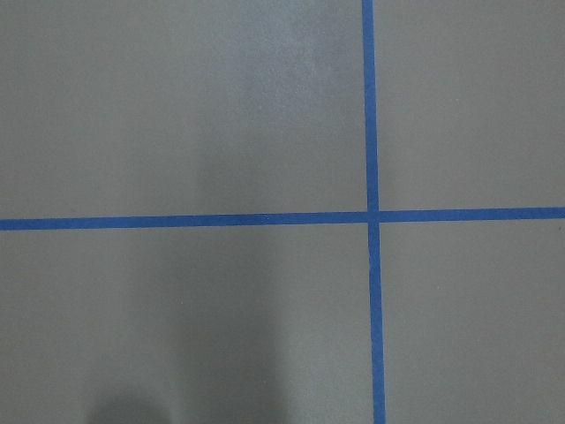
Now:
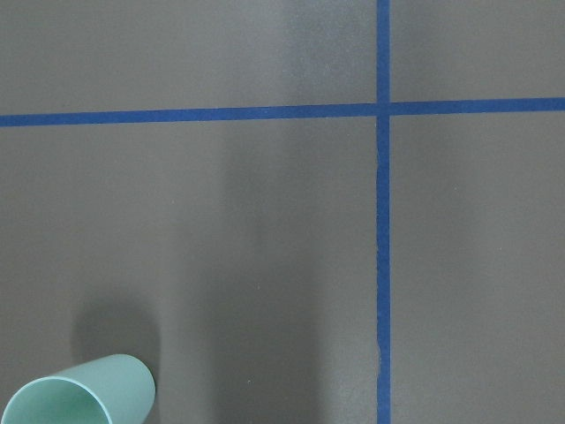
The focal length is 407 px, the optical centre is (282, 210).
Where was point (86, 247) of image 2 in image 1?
[96, 347]
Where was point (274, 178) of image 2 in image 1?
[277, 279]
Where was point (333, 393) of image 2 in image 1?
out of view
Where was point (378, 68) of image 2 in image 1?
[367, 178]
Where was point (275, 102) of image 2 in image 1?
[276, 208]
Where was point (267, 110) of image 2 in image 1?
[268, 216]
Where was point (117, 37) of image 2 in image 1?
[125, 145]
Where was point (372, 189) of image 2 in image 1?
[365, 287]
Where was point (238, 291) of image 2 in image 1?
[245, 384]
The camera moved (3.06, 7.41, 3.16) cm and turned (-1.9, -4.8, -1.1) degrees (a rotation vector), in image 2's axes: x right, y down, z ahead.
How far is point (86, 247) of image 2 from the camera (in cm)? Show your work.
In image 1: (96, 347)
Lens distortion: small
With the camera's turn undone = (96, 347) rotated by (1.9, 4.8, 1.1) degrees = (135, 325)
Disparity in y = 325 - 247 = 78 px
Pixels from centre = 325 - 210 = 115 px
Depth = (focal length · move down - pixels from centre · move ahead) / disparity = (407 · 7.41 - 115 · 3.16) / 78 = (3015.87 - 363.4) / 78 = 2652.47 / 78 = 34.0 cm
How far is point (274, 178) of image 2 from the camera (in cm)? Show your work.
In image 1: (277, 279)
Lens distortion: small
With the camera's turn undone = (277, 279) rotated by (1.9, 4.8, 1.1) degrees = (310, 266)
Disparity in y = 266 - 178 = 88 px
Pixels from centre = 266 - 210 = 56 px
Depth = (focal length · move down - pixels from centre · move ahead) / disparity = (407 · 7.41 - 56 · 3.16) / 88 = (3015.87 - 176.96) / 88 = 2838.91 / 88 = 32.3 cm
